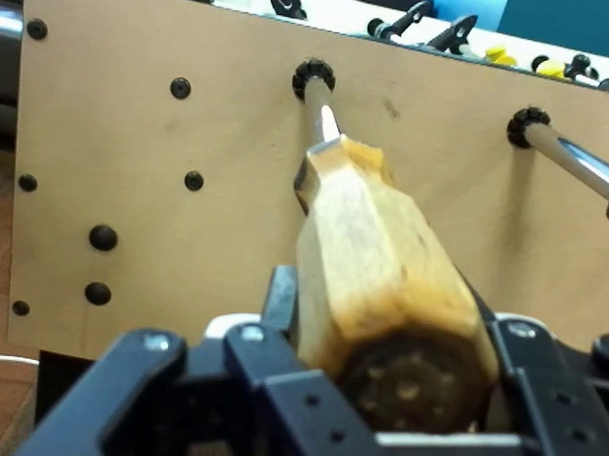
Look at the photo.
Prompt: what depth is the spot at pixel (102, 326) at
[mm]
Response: 493 mm

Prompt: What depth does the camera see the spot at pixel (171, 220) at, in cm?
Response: 46 cm

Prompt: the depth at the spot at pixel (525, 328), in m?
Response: 0.13 m

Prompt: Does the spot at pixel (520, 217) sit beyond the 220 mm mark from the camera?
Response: yep

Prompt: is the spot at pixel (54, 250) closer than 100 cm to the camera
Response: yep

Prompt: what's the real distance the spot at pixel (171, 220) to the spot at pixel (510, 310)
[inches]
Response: 11 in

